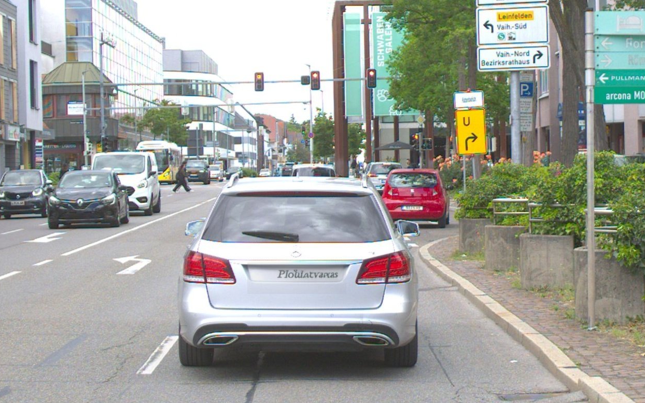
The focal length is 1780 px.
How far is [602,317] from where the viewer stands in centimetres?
1610

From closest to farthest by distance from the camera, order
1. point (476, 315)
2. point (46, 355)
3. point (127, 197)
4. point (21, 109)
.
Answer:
point (46, 355), point (476, 315), point (127, 197), point (21, 109)

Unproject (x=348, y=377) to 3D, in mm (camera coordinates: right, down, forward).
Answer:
(191, 1269, 12868)

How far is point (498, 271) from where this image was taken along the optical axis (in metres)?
24.8

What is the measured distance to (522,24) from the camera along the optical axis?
119ft

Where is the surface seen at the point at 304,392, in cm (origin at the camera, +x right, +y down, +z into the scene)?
(-13, 132, 1236)

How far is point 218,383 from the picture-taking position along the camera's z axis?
13028 millimetres

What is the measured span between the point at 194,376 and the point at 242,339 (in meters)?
1.01

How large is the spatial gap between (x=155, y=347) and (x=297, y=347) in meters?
3.12

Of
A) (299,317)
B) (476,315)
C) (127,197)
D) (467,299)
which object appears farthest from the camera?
(127,197)

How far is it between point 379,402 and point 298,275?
46.5 inches

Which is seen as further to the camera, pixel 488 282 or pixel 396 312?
pixel 488 282

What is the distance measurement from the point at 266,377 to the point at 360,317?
107 cm

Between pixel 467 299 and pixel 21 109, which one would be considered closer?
pixel 467 299

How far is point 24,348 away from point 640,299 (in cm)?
545

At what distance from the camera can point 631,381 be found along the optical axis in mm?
12505

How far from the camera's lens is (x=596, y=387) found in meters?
11.9

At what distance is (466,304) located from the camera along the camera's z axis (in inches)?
795

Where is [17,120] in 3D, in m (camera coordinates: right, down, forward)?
(-13.24, -3.48, 77.25)

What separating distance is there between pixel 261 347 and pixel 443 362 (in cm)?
232

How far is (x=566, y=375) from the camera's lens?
526 inches

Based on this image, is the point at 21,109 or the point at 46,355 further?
the point at 21,109

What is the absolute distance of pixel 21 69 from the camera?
78.8m
